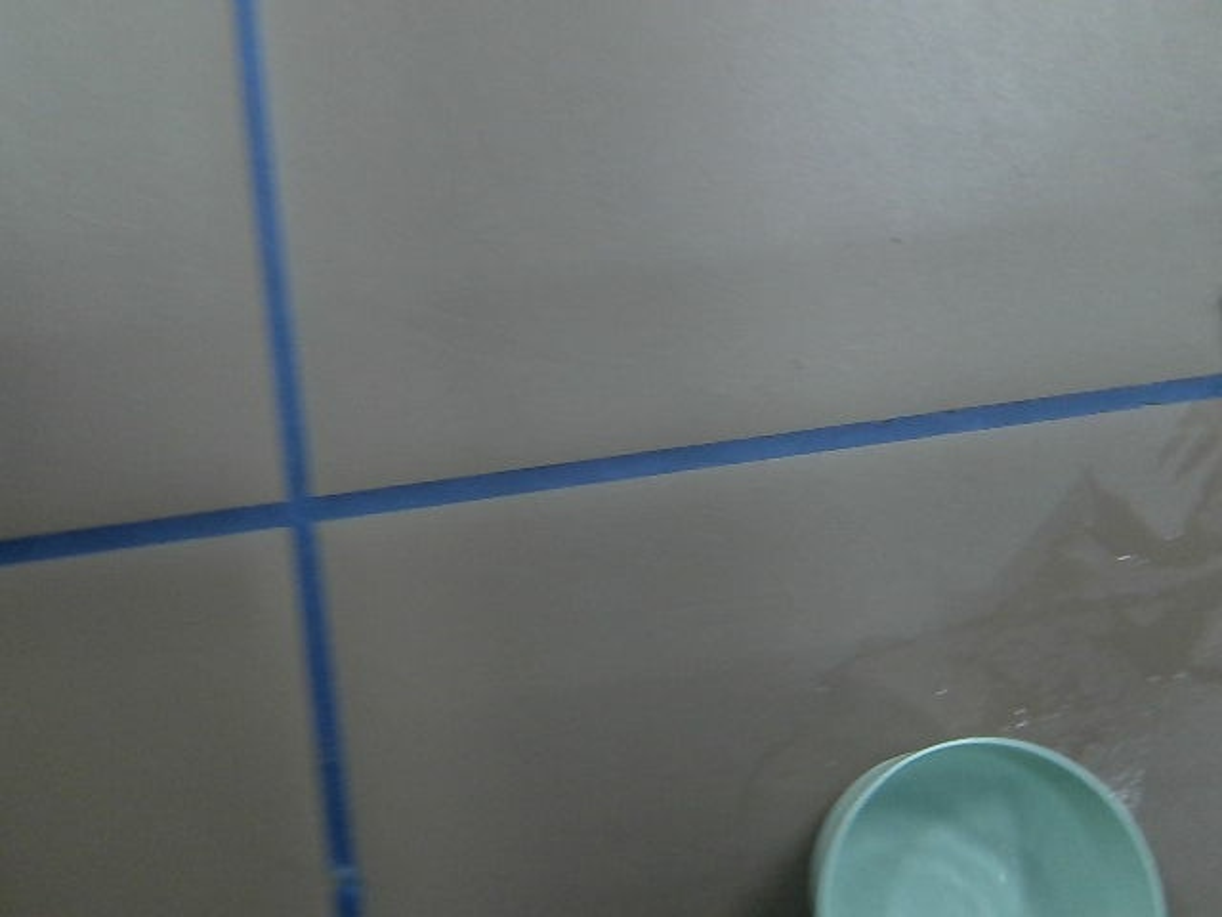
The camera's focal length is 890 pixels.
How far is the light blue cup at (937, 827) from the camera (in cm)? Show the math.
Physical size ≈ 12.1 cm
Edge pixels: (823, 827), (1137, 827)
Size in pixels = 1137 - 823 = 314 px
Depth = focal length * physical size / size in pixels = 890 * 12.1 / 314 = 34.3 cm
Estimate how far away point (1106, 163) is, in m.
0.376
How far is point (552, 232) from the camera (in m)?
0.343
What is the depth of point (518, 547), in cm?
32.7
